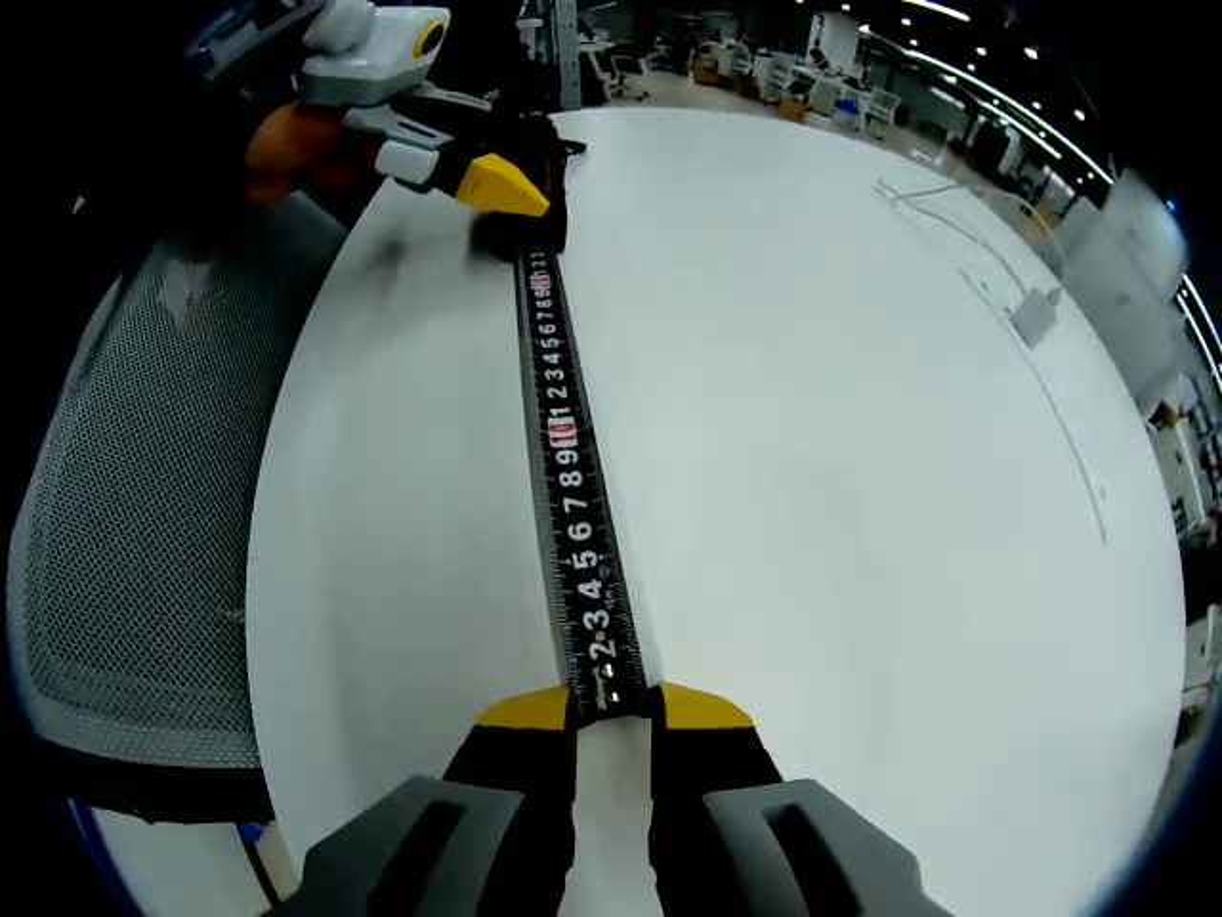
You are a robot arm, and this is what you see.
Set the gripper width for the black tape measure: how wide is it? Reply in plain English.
Around 2.3 centimetres, I'd say.
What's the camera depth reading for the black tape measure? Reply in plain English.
11.8 centimetres from the camera.
